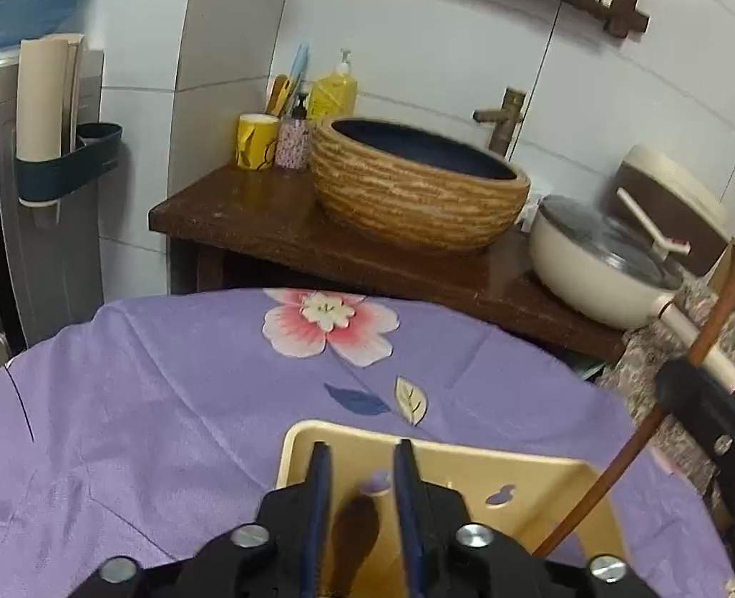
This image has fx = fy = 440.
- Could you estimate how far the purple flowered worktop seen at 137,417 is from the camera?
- Looks like 31 cm.
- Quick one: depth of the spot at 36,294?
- Roughly 59 cm.
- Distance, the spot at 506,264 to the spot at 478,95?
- Looks like 43 cm.
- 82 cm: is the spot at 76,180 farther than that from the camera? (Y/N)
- N
